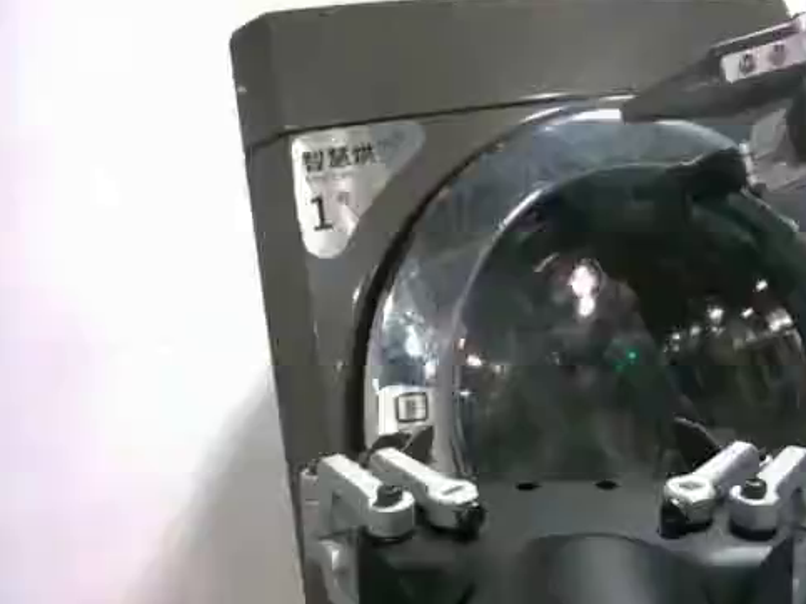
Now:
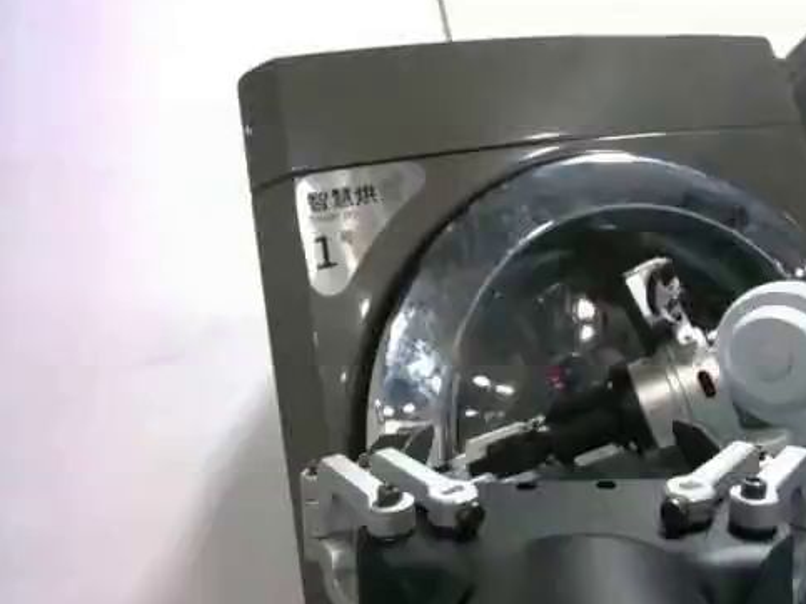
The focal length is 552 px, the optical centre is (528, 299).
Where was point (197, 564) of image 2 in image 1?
[197, 546]
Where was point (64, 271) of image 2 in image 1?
[61, 249]
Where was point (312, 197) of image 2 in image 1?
[307, 157]
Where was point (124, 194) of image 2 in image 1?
[122, 172]
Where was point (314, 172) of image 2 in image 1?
[309, 131]
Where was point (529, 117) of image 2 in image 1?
[534, 77]
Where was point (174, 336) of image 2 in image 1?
[173, 316]
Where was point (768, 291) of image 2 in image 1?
moved
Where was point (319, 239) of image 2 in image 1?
[314, 200]
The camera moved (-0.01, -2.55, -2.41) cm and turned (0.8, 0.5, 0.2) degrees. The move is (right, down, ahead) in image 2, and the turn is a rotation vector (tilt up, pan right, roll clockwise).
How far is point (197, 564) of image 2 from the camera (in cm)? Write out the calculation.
Match in image 1: (197, 546)
Lens distortion: small
With the camera's turn undone = (197, 546) rotated by (-0.8, -0.5, -0.2) degrees = (189, 558)
Parallax in x = 189 - 197 = -8 px, too small to triangulate
Estimated depth ~ 111.4 cm
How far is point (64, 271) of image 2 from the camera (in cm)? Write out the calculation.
Match in image 1: (61, 249)
Lens distortion: small
With the camera's turn undone = (61, 249) rotated by (-0.8, -0.5, -0.2) degrees = (53, 258)
Parallax in y = 258 - 271 = -13 px
Pixels from centre = 258 - 299 = -41 px
Depth = (focal length * move down - pixels from centre * move ahead) / parallax = (552 * (-2.55) - (-41) * (-2.41)) / (-13) = (-1407.6 - 98.81) / (-13) = -1506.41 / (-13) = 115.9 cm
